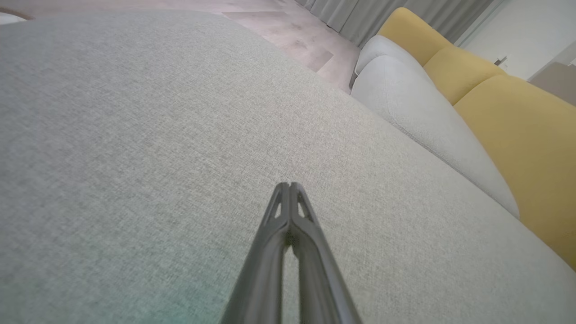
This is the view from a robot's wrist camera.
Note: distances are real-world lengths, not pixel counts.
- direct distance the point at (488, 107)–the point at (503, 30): 1.65 m.
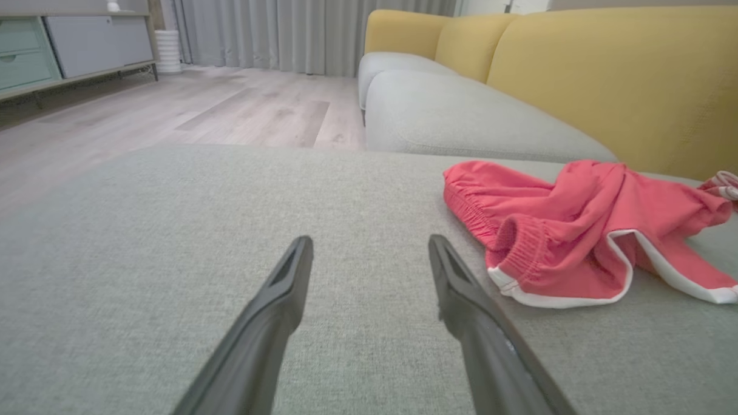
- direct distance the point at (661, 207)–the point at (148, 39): 3.18 m.
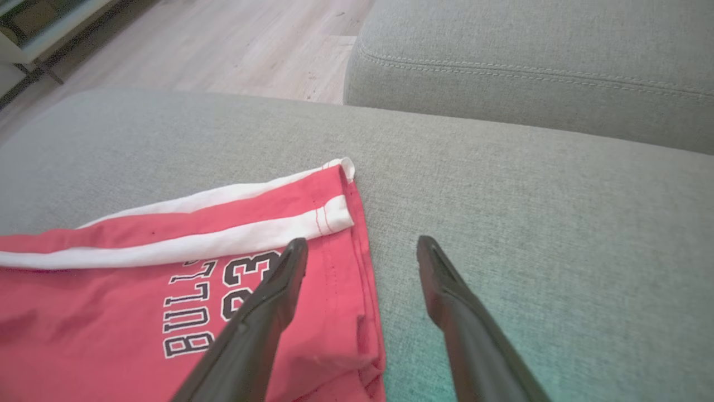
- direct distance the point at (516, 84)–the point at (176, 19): 1.84 m.
